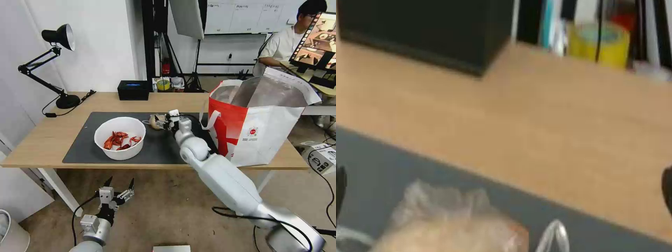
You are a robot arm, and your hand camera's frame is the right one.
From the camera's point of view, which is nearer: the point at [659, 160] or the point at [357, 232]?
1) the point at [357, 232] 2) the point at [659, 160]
1
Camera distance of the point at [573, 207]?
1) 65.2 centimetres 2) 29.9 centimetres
2
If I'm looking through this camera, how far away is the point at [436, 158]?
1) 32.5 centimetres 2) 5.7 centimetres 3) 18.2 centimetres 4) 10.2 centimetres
1
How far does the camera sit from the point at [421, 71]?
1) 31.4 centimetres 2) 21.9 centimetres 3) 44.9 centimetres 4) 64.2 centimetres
3
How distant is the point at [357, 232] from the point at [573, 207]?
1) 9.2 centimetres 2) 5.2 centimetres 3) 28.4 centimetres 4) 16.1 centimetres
4
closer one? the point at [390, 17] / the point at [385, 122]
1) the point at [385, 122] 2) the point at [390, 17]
1
